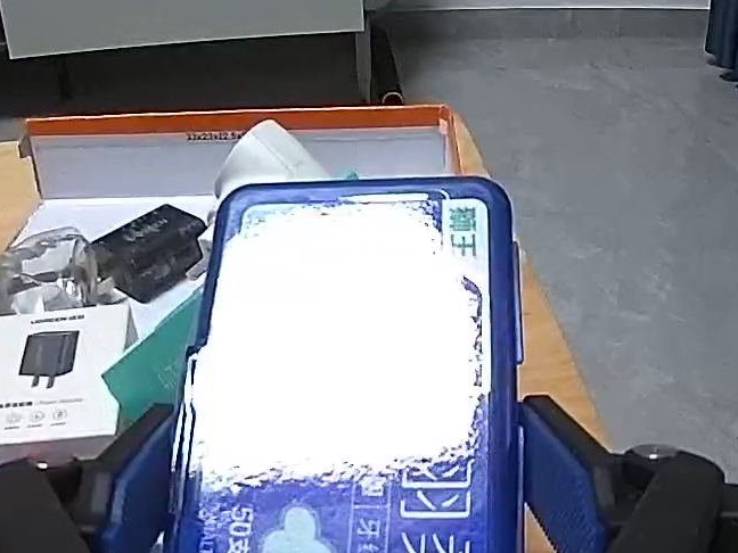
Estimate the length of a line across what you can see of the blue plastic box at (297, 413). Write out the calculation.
Real span ≈ 5.3 cm
Opposite edges: (178, 413), (517, 413)
Span in the image = 517 - 178 = 339 px
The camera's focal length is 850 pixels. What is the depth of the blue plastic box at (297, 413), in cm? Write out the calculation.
Distance from the camera = focal length × real span / span in the image = 850 × 5.3 / 339 = 13.3 cm
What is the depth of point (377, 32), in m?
1.742
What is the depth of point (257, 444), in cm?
12.7
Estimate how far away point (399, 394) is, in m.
0.130
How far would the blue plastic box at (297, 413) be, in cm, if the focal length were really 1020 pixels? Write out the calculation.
Distance from the camera = focal length × real span / span in the image = 1020 × 5.3 / 339 = 15.9 cm
